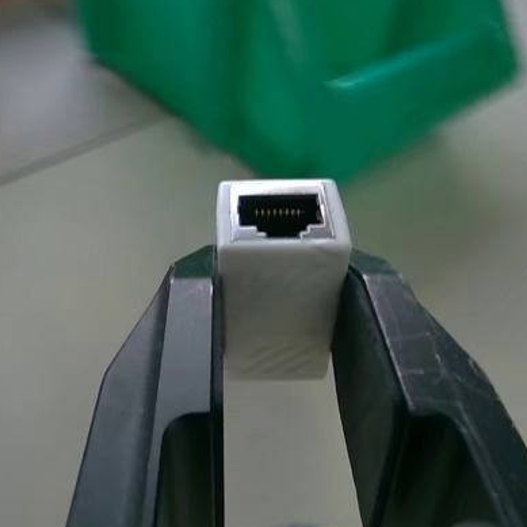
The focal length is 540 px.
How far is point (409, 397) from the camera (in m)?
0.061
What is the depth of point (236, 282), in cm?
8.6
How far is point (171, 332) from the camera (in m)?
0.069
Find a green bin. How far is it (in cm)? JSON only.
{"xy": [339, 84], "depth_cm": 16.4}
